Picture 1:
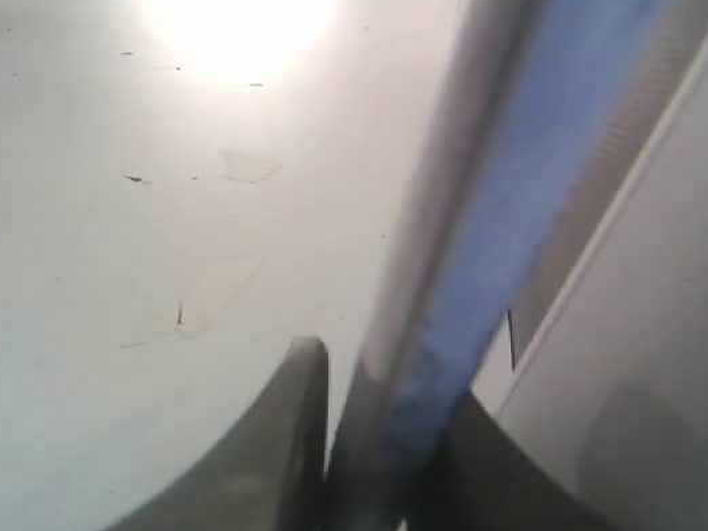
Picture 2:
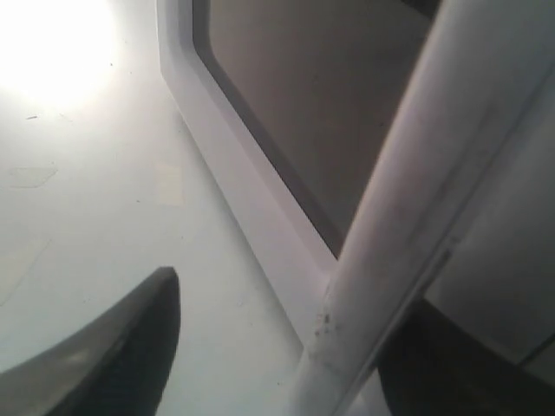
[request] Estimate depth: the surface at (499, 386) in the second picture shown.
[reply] About 6.8 cm from the camera.
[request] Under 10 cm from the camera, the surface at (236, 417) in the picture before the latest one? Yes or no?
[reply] no
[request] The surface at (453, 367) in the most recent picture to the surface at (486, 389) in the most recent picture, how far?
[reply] Roughly 0.7 cm.
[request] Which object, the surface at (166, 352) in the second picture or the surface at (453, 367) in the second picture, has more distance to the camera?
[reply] That would be the surface at (166, 352) in the second picture.
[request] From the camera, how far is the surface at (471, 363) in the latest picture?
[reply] Approximately 7.5 cm.
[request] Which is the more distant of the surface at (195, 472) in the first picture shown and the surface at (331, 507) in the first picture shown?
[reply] That's the surface at (331, 507) in the first picture shown.
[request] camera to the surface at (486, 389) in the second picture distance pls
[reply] 6.7 cm, roughly.
